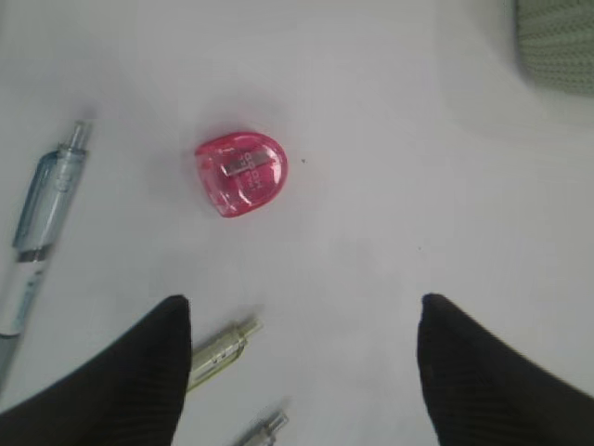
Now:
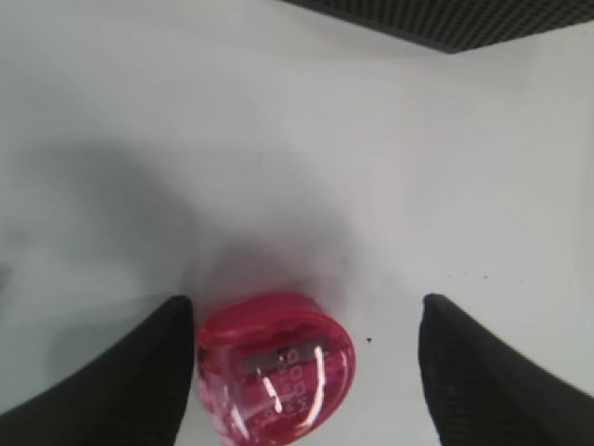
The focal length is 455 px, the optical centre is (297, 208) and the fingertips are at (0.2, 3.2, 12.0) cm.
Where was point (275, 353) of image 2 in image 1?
[238, 157]
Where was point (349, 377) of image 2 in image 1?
[284, 171]
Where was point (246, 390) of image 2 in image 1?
[225, 178]
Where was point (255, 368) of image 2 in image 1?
[229, 165]
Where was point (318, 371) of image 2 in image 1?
[265, 167]
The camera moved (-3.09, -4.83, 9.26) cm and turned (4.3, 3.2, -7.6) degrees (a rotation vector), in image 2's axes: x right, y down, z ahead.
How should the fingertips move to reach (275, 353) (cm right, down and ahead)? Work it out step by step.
Same point in image 1: (238, 157)
Lens distortion: small
With the camera's turn undone = (238, 157) rotated by (-4.3, -3.2, 7.6) degrees = (218, 182)
Disparity in y = 182 - 353 = -171 px
Pixels from centre = 182 - 208 = -26 px
Depth = (focal length × move down - pixels from centre × move ahead) / disparity = (455 × (-4.83) - (-26) × 9.26) / (-171) = (-2197.65 - (-240.76)) / (-171) = -1956.89 / (-171) = 11.4 cm
Right of the camera = (x - centre x) × depth / focal length = (275 - 297) × 11.4 / 455 = -0.6 cm
Down from the camera = (y - centre y) × depth / focal length = (353 - 208) × 11.4 / 455 = 3.6 cm
From the fingertips = (right, down, depth) - fingertips = (-0.6, 3.6, 11.4) - (0.2, 3.2, 12.0) = (-0.8, 0.4, -0.6) cm
Between the fingers? yes
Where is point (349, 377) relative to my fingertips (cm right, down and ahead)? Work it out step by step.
Same point in image 1: (284, 171)
Lens distortion: small
With the camera's turn undone = (284, 171) rotated by (-4.3, -3.2, 7.6) degrees = (261, 202)
Disparity in y = 202 - 377 = -175 px
Pixels from centre = 202 - 208 = -6 px
Depth = (focal length × move down - pixels from centre × move ahead) / disparity = (455 × (-4.83) - (-6) × 9.26) / (-175) = (-2197.65 - (-55.56)) / (-175) = -2142.09 / (-175) = 12.2 cm
Right of the camera = (x - centre x) × depth / focal length = (349 - 297) × 12.2 / 455 = 1.4 cm
Down from the camera = (y - centre y) × depth / focal length = (377 - 208) × 12.2 / 455 = 4.5 cm
From the fingertips = (right, down, depth) - fingertips = (1.4, 4.5, 12.2) - (0.2, 3.2, 12.0) = (1.2, 1.3, 0.2) cm
Between the fingers? maybe
